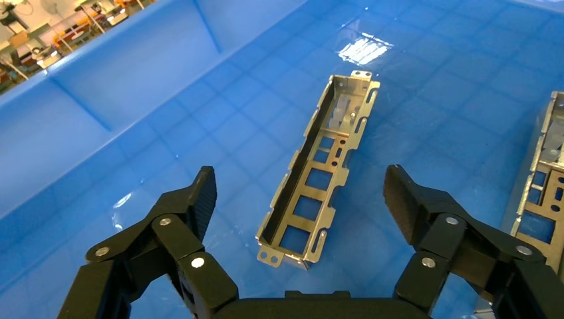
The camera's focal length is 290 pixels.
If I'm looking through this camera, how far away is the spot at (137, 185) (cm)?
I'd say 21.8 cm.

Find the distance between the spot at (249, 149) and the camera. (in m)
Close to 0.210 m.

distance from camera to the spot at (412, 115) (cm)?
Somewhere near 19.4 cm.

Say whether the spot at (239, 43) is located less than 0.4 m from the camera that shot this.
Yes.

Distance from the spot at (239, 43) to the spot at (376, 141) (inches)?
Around 6.5 in, point to point.

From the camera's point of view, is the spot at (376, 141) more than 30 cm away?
No.

